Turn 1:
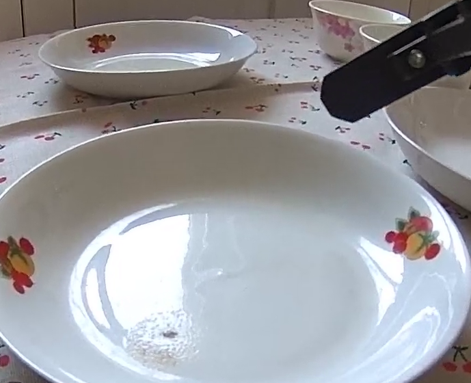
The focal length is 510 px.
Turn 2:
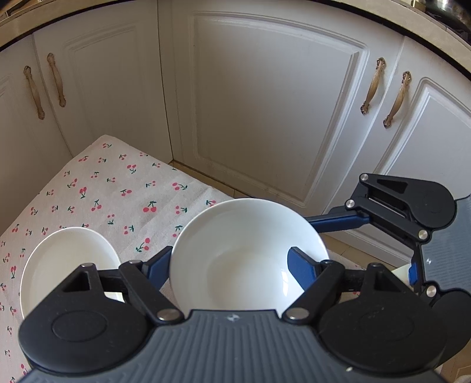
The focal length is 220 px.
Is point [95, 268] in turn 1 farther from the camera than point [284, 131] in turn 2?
no
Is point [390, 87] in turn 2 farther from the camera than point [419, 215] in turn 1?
yes
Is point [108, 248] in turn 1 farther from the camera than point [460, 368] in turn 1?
yes
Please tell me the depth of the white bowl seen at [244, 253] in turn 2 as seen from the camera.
around 17.2 cm
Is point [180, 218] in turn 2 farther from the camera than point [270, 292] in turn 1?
yes
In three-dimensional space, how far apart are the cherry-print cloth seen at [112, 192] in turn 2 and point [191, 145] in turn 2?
around 61.0 cm
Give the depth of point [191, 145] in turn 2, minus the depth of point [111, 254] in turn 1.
61.4 cm
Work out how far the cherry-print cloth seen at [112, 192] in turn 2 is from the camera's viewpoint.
around 23.8 cm
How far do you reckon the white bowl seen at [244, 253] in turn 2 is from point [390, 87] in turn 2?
around 44.6 cm
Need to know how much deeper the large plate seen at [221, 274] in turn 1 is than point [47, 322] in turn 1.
around 4.1 cm
